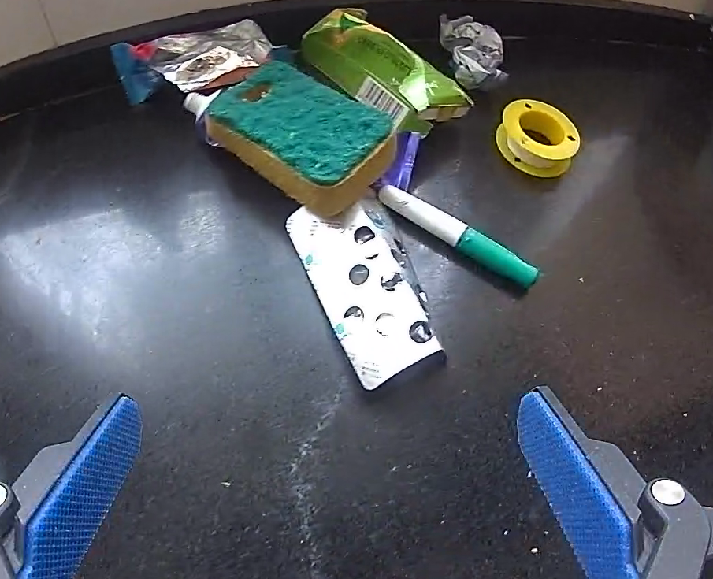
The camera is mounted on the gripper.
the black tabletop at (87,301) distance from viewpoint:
235 millimeters.
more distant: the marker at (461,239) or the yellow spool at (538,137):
The yellow spool.
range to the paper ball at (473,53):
315 millimeters.
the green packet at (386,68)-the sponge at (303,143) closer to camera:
The sponge.
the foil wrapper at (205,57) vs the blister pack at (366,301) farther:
The foil wrapper.
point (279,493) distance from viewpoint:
200 millimeters.
